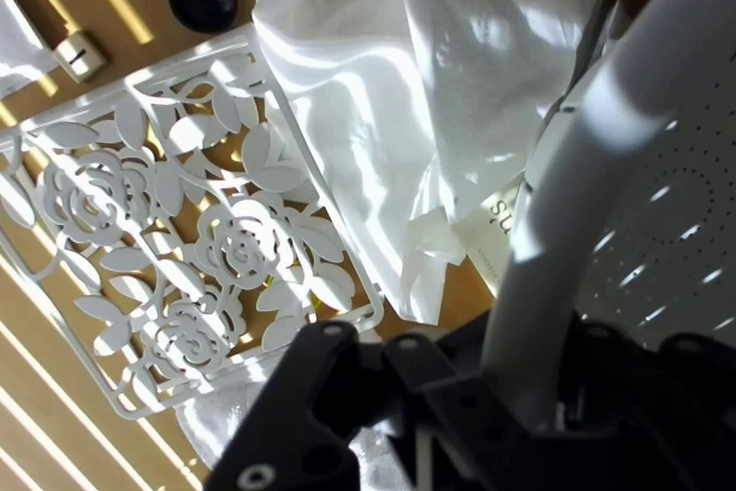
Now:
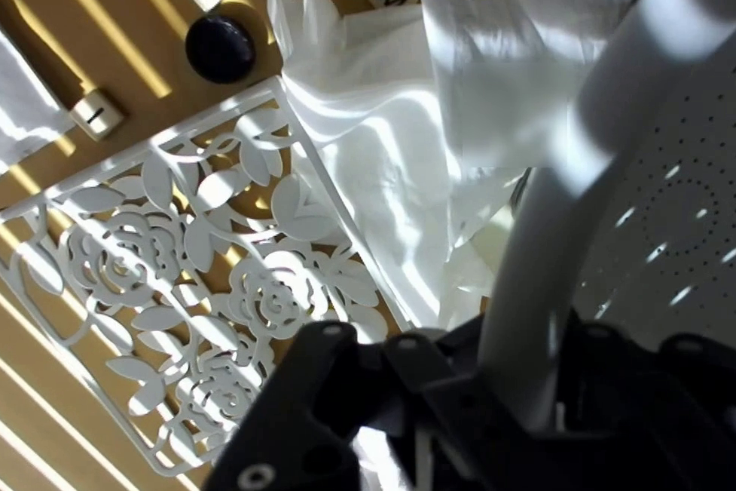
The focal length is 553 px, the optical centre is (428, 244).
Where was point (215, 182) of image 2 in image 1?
[187, 125]
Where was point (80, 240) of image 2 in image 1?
[53, 175]
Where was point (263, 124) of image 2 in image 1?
[236, 71]
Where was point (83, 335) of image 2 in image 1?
[52, 270]
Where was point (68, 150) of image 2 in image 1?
[51, 90]
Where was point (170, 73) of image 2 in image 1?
[153, 20]
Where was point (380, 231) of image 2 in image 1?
[347, 186]
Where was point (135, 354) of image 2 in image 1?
[103, 294]
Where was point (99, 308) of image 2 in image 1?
[69, 245]
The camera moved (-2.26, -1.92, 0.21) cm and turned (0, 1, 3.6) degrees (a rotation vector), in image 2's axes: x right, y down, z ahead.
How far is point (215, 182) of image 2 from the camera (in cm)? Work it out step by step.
Match in image 1: (187, 125)
Lens distortion: small
Corrected for the turn = (187, 125) rotated by (0, -1, -3.6) degrees = (168, 140)
Disparity in x = 168 - 215 = -47 px
Pixels from centre = 168 - 428 = -260 px
Depth = (focal length * move right - pixels from centre * move ahead) / disparity = (553 * (-2.26) - (-260) * 0.21) / (-47) = (-1249.78 - (-54.6)) / (-47) = -1195.18 / (-47) = 25.4 cm
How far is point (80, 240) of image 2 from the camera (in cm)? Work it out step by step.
Match in image 1: (53, 175)
Lens distortion: small
Corrected for the turn = (53, 175) rotated by (0, -1, -3.6) degrees = (35, 198)
Disparity in x = 35 - 80 = -45 px
Pixels from centre = 35 - 428 = -393 px
Depth = (focal length * move right - pixels from centre * move ahead) / disparity = (553 * (-2.26) - (-393) * 0.21) / (-45) = (-1249.78 - (-82.53)) / (-45) = -1167.25 / (-45) = 25.9 cm
